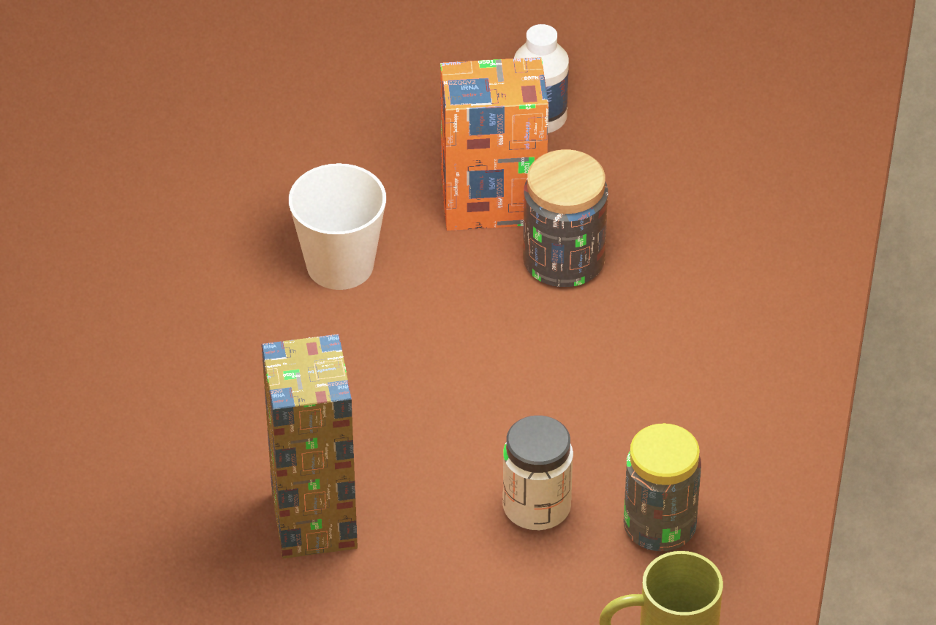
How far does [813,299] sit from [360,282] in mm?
428

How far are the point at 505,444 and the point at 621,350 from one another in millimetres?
222

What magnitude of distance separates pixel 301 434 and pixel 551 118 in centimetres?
58.9

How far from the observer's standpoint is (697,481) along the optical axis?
2950mm

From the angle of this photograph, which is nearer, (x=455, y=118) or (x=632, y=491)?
(x=632, y=491)

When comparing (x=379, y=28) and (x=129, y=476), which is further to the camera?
(x=379, y=28)

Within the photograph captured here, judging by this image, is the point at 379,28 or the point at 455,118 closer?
the point at 455,118

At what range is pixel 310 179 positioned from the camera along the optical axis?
318.9 cm

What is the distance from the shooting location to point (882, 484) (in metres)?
4.262

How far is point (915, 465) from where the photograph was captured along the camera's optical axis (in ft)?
14.053

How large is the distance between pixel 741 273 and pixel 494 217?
0.791ft

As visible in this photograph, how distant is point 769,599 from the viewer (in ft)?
9.735

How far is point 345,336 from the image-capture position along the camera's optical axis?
3171 millimetres

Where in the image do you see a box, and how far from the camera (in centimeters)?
(490, 138), 317.1 centimeters

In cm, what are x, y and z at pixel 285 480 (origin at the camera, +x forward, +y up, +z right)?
(291.6, -14.4, -15.7)

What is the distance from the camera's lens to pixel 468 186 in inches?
126.63

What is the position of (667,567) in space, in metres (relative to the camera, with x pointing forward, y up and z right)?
(2.901, -0.218, 0.170)

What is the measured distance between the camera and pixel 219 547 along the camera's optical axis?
3.006 m
